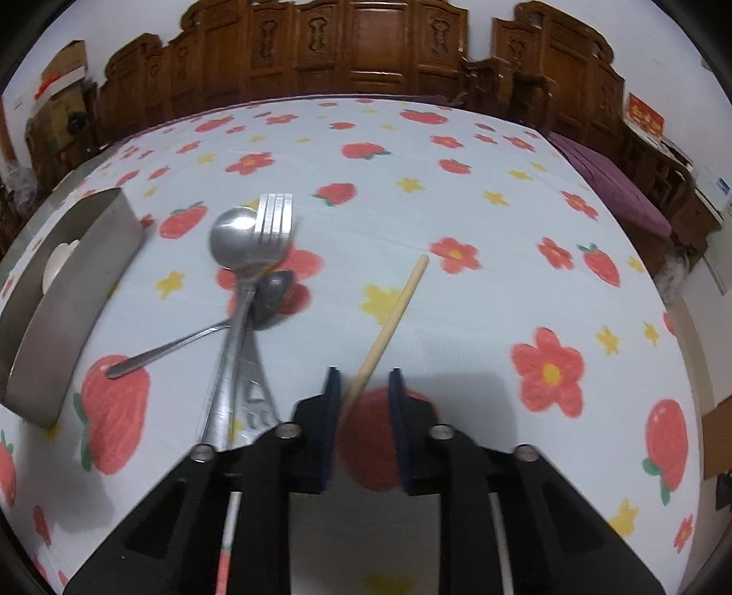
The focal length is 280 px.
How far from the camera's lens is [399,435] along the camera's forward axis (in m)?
0.08

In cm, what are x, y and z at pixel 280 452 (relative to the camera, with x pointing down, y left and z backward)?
(3.9, 2.2, -6.6)

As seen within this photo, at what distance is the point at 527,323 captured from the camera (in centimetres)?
15.1

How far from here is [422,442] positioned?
0.251 feet

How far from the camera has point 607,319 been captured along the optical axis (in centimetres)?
15.3

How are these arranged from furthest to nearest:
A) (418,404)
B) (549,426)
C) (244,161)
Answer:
1. (244,161)
2. (549,426)
3. (418,404)

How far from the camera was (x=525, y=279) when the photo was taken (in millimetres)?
172

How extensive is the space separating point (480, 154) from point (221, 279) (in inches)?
12.55

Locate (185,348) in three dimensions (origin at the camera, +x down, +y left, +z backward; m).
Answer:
(0.023, 0.103, -0.138)

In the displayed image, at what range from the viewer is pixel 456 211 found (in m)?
0.21

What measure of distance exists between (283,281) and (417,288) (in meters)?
0.08

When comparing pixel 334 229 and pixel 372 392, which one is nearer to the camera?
pixel 372 392

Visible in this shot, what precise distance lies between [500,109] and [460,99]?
1.307 feet

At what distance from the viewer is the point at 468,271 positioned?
173mm

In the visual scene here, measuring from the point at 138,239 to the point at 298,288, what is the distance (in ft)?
0.56

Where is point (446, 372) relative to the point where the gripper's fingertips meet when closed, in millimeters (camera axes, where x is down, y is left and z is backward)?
(-5, -40, -5)

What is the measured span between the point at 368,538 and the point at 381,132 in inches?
15.55

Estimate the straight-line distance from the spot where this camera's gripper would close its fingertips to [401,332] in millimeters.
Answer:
35

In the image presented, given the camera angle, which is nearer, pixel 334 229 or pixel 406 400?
pixel 406 400

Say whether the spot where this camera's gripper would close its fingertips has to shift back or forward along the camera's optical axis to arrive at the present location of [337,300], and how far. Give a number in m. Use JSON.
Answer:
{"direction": "forward", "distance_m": 0.030}

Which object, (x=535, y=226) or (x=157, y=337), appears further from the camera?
(x=535, y=226)

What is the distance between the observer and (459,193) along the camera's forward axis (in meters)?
0.23

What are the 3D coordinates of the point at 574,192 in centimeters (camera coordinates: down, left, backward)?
(-14.7, -26.7, -26.2)

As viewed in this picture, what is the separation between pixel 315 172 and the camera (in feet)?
0.81

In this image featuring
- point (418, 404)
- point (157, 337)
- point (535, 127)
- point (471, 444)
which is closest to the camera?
point (471, 444)

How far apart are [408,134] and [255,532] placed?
394 millimetres

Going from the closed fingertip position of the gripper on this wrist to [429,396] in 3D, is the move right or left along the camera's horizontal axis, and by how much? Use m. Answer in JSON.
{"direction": "right", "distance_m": 0.030}
